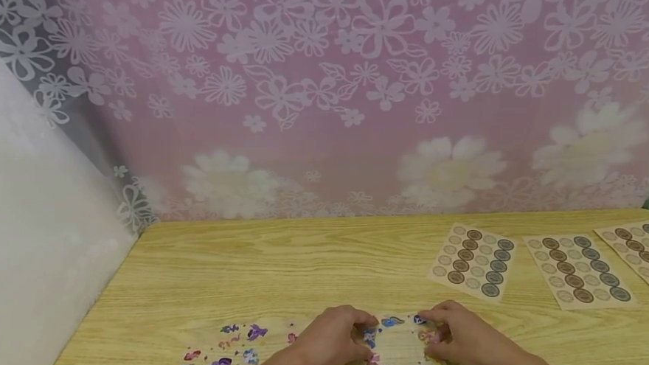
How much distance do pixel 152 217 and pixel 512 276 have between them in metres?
0.678

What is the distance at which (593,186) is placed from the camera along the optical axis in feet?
1.993

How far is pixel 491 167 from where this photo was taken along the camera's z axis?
58.3 cm

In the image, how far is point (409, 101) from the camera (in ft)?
1.663

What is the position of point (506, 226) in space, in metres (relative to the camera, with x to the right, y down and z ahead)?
(0.335, 0.089, 0.631)

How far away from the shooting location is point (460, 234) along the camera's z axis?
2.067 feet

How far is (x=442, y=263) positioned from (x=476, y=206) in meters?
0.152

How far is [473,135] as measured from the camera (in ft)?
1.773

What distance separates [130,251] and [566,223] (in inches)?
32.14

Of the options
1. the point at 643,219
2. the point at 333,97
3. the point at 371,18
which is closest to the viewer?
the point at 371,18

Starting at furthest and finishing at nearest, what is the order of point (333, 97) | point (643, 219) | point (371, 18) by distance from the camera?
point (643, 219), point (333, 97), point (371, 18)

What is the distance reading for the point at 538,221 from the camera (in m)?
0.634

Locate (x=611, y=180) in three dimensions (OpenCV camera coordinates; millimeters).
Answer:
(513, -4, 597)

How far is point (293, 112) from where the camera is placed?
0.537 metres

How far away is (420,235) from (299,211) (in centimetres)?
23.8

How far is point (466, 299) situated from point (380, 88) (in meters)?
0.374

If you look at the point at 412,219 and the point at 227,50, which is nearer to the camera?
the point at 227,50

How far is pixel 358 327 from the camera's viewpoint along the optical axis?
496 millimetres

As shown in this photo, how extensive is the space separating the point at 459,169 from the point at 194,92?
1.443ft

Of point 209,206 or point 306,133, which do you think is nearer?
point 306,133

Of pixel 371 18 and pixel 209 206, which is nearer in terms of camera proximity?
pixel 371 18

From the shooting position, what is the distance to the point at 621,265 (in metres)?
0.538

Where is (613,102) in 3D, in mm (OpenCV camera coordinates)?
(428, -133, 493)
